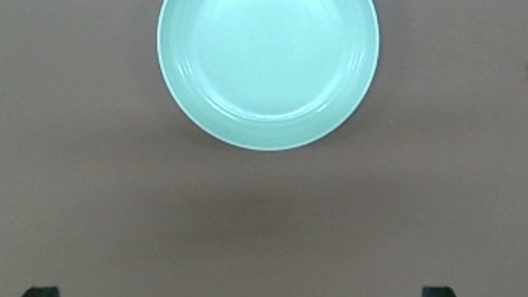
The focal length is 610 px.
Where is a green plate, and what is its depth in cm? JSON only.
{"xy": [267, 22], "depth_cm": 55.8}
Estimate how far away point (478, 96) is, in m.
0.573
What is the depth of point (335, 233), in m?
0.590
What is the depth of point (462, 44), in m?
0.567
